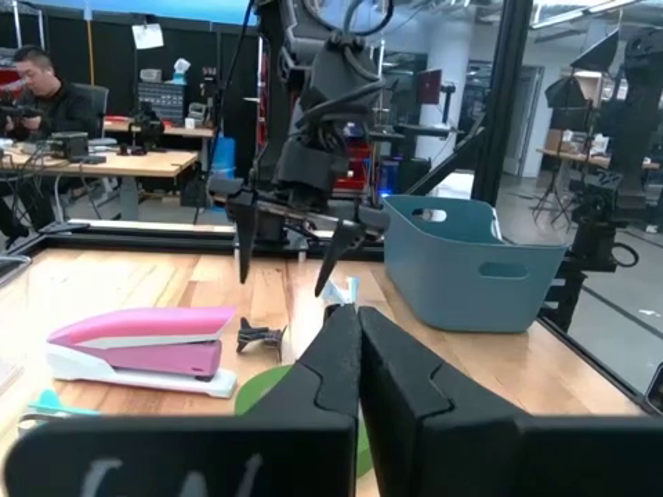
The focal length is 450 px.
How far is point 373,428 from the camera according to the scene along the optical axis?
3.41 inches

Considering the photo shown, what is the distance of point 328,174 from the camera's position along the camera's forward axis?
0.40 meters

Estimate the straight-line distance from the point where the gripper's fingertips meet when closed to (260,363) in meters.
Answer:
0.36

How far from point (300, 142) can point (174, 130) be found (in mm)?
3919

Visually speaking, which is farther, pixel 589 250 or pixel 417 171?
pixel 417 171

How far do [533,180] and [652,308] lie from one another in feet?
6.83

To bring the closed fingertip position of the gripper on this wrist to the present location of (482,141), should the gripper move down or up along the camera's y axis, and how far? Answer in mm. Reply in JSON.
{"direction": "up", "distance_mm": 199}

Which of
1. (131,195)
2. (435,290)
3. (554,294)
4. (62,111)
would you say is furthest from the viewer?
(62,111)

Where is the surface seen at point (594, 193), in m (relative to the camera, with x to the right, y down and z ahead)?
(0.473, -0.098, 0.814)

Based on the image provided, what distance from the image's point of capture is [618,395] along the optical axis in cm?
44.5

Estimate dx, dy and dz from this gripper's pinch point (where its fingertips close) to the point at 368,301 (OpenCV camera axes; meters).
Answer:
(0.043, 0.054, 0.513)

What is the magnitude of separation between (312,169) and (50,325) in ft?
1.13

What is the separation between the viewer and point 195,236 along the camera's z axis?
2.609ft

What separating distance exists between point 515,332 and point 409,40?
4.48 m

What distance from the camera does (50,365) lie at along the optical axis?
1.277ft

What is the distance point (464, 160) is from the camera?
76.8 cm

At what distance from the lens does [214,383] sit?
39.6cm

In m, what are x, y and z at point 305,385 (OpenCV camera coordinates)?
(-0.004, 0.021, 0.067)

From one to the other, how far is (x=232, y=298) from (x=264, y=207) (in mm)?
189

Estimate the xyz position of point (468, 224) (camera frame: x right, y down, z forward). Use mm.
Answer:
(225, -40, 743)

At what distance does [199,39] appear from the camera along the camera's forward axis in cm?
445.5

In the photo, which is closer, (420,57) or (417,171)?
(417,171)

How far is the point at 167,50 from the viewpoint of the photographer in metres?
4.45

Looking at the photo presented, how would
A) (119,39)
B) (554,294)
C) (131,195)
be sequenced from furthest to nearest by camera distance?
(119,39), (131,195), (554,294)

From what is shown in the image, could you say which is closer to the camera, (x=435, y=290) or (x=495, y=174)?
(x=435, y=290)

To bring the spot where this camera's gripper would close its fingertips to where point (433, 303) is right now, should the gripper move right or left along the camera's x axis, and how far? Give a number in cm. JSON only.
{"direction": "right", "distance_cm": 11.5}

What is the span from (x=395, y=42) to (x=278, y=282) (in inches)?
173.00
